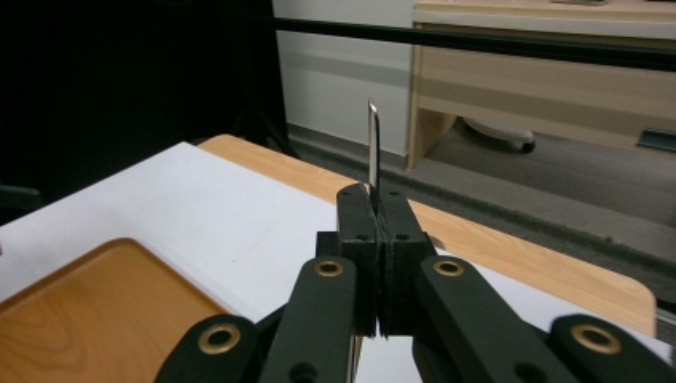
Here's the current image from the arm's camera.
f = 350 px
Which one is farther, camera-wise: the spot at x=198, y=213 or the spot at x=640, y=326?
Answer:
the spot at x=198, y=213
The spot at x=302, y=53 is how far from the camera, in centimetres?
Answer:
approximately 170.6 cm
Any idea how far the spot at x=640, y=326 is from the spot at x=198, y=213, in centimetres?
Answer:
approximately 56.9 cm
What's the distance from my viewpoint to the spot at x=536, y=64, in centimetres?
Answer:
approximately 114.5 cm
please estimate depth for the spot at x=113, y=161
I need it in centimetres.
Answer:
approximately 110.3 cm
